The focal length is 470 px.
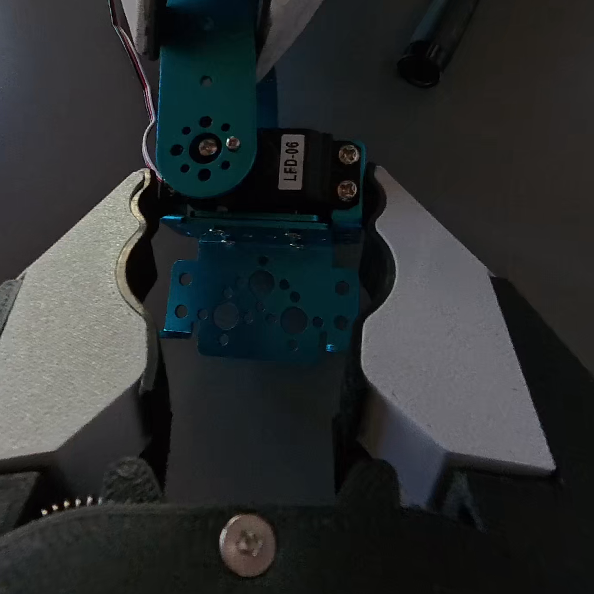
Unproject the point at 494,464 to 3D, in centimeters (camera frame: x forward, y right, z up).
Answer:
(6.8, 2.5, -2.0)

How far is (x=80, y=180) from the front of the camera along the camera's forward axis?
17.8 cm

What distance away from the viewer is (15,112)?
0.189 meters

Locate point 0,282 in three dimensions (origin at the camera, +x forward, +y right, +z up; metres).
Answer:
(0.172, -0.113, 0.008)

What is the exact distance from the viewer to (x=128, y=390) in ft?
0.238

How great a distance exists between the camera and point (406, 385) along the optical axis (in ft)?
0.249

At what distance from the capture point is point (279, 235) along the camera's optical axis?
0.132 meters

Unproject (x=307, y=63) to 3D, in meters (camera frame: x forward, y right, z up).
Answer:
(0.181, 0.004, 0.098)

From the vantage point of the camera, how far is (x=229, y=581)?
0.175 ft

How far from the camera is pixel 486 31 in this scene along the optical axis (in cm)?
17.6

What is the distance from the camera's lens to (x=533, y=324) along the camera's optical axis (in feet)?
0.283

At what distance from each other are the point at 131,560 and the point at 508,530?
0.042 metres

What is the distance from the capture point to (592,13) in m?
0.174
